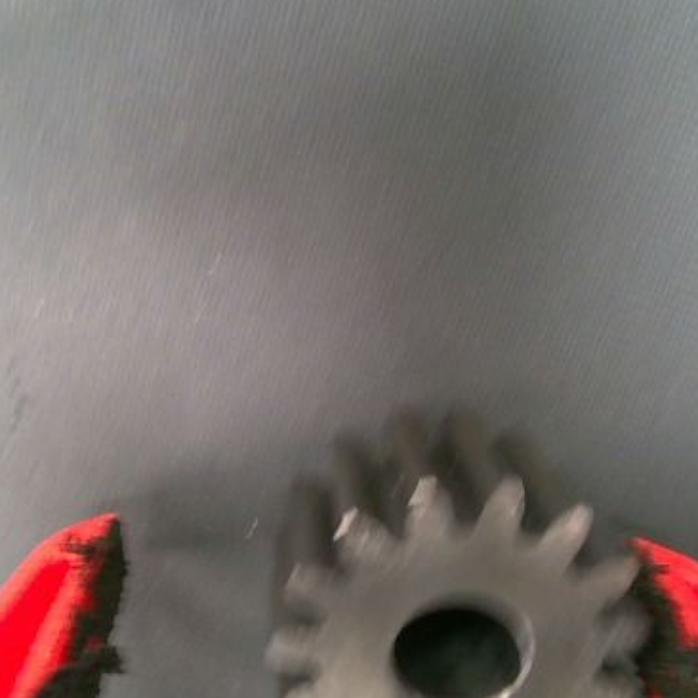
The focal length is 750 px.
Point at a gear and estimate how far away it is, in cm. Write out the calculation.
Position in the image: (357, 616)
Edge pixels: (281, 617), (612, 663)
Size in the image = sqrt((612 - 281)^2 + (663 - 617)^2) = 334 px
True size: about 3.9 cm
Distance = focal length * true size / size in the image = 750 * 3.9 / 334 = 8.8 cm
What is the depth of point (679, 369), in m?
0.101
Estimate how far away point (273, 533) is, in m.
0.106
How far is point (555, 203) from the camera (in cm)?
9.5
